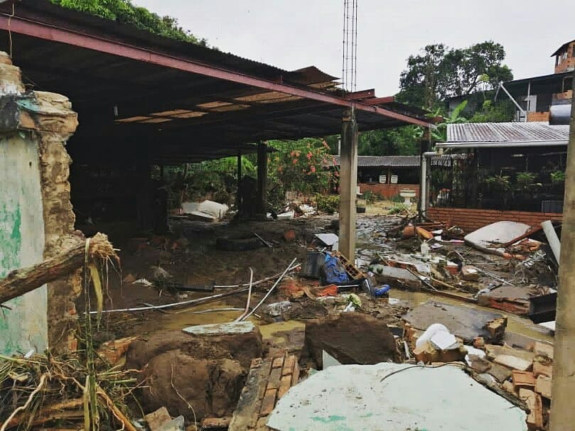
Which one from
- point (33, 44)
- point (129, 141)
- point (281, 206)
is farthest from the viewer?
point (281, 206)

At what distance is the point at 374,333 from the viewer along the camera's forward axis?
14.5 feet

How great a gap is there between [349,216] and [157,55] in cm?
536

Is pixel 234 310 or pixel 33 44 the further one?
pixel 234 310

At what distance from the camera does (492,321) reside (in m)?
5.93

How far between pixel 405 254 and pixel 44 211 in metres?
9.60

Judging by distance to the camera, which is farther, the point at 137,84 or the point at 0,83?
the point at 137,84

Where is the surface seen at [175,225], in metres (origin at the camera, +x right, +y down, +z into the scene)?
(-4.15, 0.37, 15.90)

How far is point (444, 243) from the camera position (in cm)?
1305

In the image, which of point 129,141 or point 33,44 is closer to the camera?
point 33,44

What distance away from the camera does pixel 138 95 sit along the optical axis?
307 inches

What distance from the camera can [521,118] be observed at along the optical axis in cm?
2836

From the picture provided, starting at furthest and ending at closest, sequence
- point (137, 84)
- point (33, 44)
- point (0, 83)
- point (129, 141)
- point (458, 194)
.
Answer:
point (458, 194) → point (129, 141) → point (137, 84) → point (33, 44) → point (0, 83)

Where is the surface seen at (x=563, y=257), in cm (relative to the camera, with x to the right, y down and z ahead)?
(169, 26, 263)

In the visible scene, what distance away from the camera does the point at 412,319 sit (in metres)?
6.26

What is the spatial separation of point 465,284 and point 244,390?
651 centimetres

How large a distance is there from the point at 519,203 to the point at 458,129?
475 cm

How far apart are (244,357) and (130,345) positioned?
3.93 feet

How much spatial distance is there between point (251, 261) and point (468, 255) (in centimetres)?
591

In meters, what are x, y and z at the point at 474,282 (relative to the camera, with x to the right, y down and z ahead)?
(3.92, 1.41, 8.96)

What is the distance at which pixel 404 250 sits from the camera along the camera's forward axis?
12.3 m

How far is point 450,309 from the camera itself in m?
6.69

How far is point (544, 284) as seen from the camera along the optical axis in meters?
8.53
